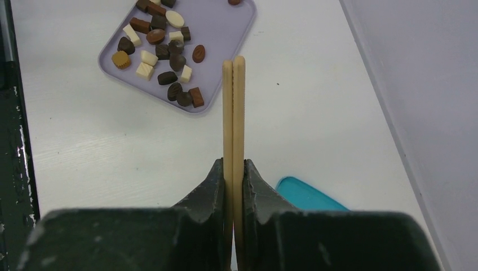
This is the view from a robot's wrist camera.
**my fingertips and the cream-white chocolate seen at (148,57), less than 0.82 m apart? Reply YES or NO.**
YES

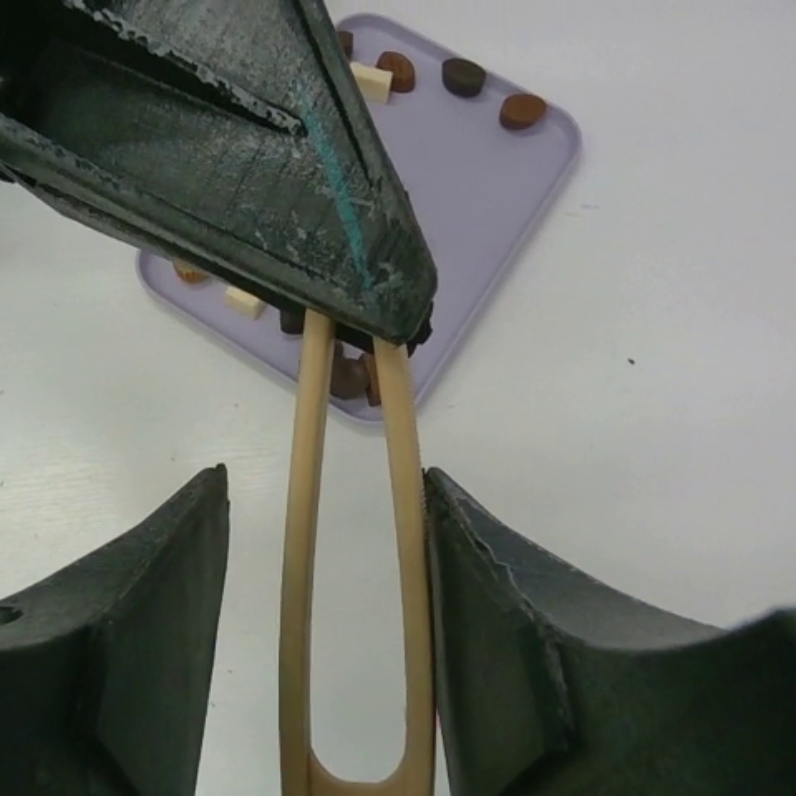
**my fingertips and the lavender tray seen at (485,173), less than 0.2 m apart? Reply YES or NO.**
NO

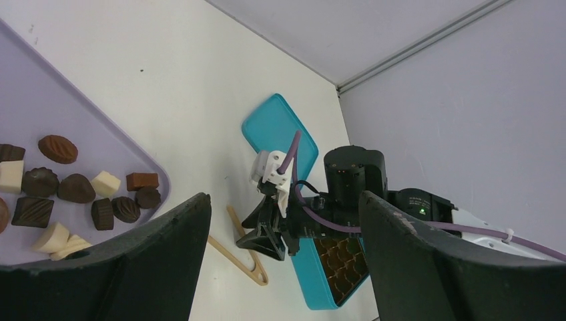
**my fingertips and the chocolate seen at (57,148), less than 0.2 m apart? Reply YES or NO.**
NO

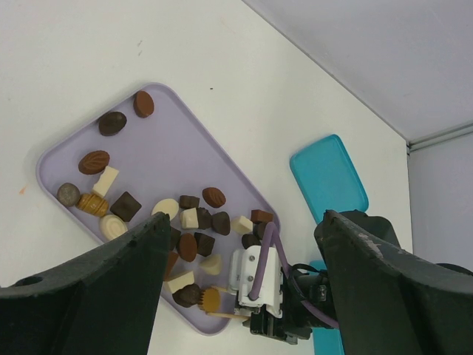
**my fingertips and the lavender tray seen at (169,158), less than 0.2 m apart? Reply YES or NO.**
NO

